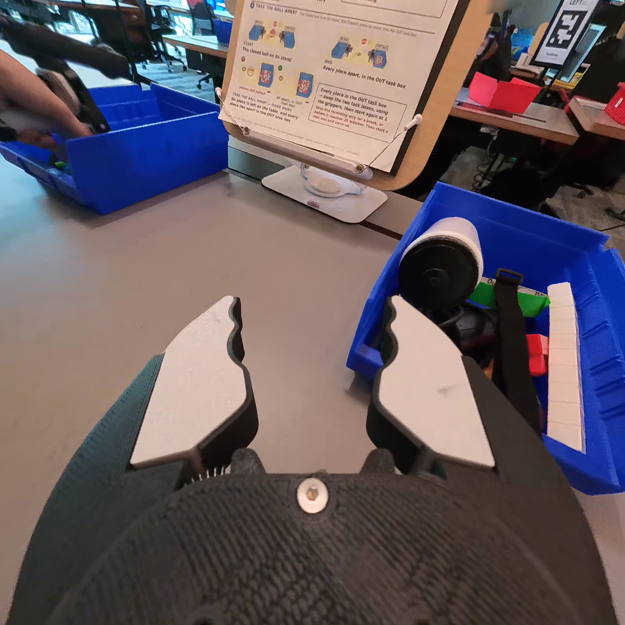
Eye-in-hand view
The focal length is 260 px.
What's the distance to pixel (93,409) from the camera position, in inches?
8.6in from the camera.

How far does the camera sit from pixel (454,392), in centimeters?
Depth: 7.6cm.

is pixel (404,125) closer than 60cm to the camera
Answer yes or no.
yes

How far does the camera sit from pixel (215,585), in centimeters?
Pixel (215,585) sits about 4.0cm away.

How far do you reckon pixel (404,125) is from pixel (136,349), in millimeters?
413mm

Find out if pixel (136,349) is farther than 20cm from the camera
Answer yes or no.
yes

